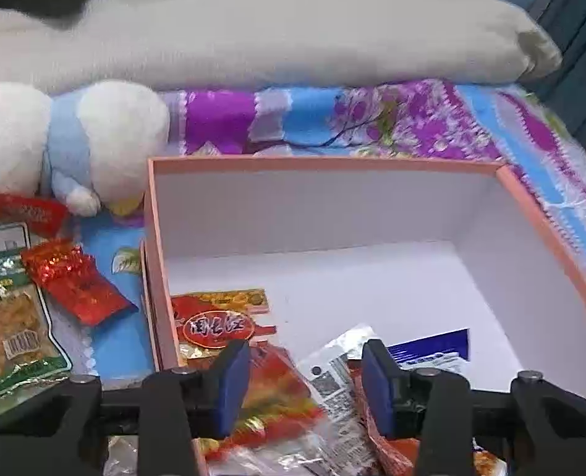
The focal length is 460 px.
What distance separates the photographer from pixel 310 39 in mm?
594

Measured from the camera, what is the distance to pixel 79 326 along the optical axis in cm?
32.7

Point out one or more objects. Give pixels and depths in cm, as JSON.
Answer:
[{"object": "soft toy", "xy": [48, 139], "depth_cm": 33.4}, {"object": "printed label", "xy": [339, 380], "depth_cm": 34.4}, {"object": "pink box", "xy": [580, 275], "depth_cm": 34.8}, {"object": "small red packet", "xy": [80, 280], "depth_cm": 33.9}]

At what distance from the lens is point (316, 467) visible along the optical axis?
29.0 centimetres

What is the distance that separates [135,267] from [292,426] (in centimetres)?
18.3

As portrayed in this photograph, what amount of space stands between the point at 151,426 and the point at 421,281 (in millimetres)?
410

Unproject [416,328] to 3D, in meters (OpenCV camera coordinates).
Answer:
(0.115, 0.085, 0.418)

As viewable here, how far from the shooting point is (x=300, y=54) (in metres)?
0.57

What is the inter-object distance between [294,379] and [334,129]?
0.33 metres

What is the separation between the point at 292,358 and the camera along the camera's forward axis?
36.2 cm

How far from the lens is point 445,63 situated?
72.7 centimetres

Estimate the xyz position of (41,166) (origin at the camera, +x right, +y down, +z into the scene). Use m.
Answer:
(-0.205, -0.058, 0.337)

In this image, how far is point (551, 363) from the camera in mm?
378

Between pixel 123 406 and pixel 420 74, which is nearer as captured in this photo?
pixel 123 406

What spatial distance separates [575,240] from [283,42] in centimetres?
50.0

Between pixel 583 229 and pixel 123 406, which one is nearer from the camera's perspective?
pixel 123 406

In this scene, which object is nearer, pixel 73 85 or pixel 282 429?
pixel 282 429

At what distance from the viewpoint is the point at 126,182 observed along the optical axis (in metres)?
0.36
